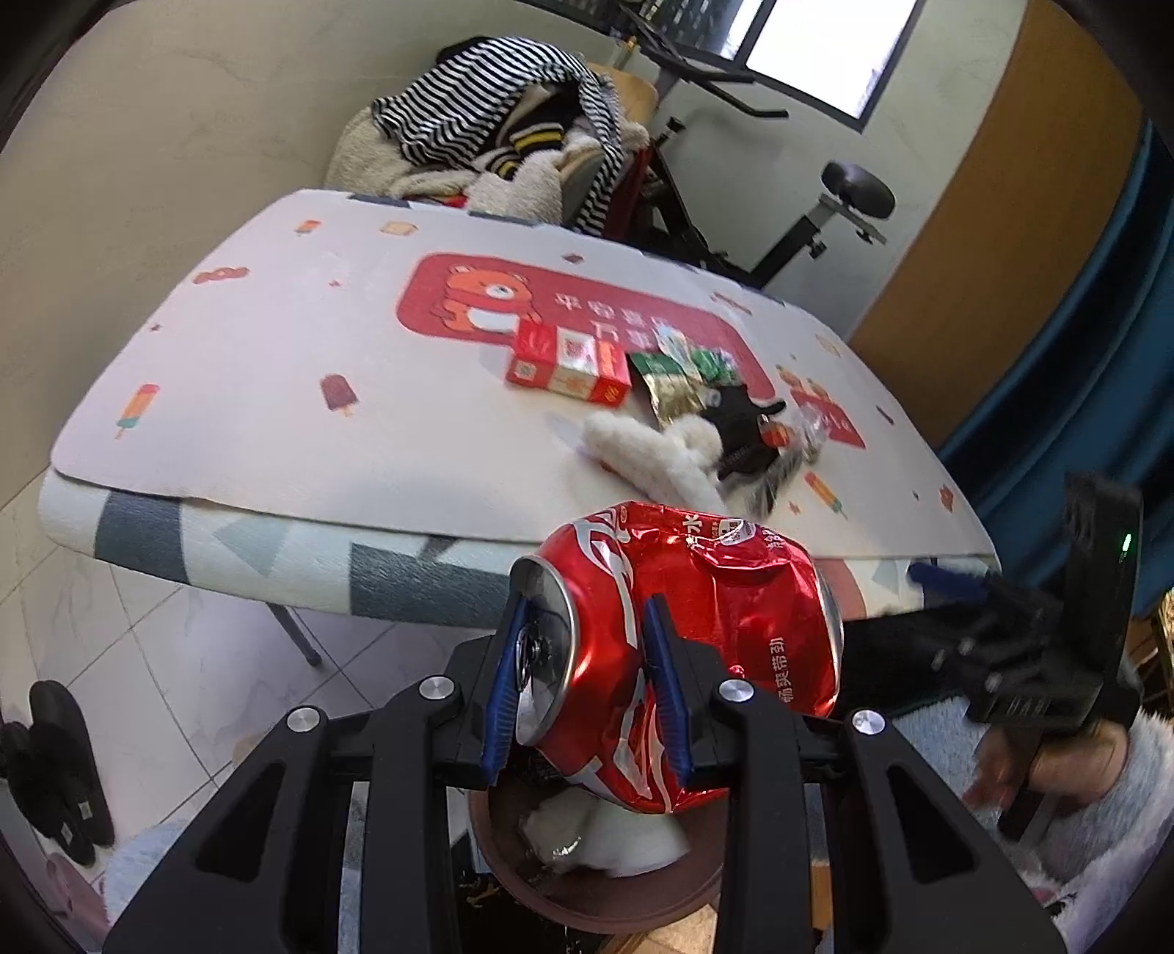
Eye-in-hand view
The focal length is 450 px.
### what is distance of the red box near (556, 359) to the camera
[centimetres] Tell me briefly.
In this image, the depth of the red box near (556, 359) is roughly 31.0 cm.

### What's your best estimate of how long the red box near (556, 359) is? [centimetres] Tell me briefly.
From one end to the other, the red box near (556, 359) is roughly 8.7 cm.

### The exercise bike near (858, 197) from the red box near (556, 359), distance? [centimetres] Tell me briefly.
The distance from the exercise bike near (858, 197) to the red box near (556, 359) is 99.8 cm.

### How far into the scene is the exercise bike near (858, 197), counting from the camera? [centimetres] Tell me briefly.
Seen from the camera, the exercise bike near (858, 197) lies at a depth of 75.2 cm.

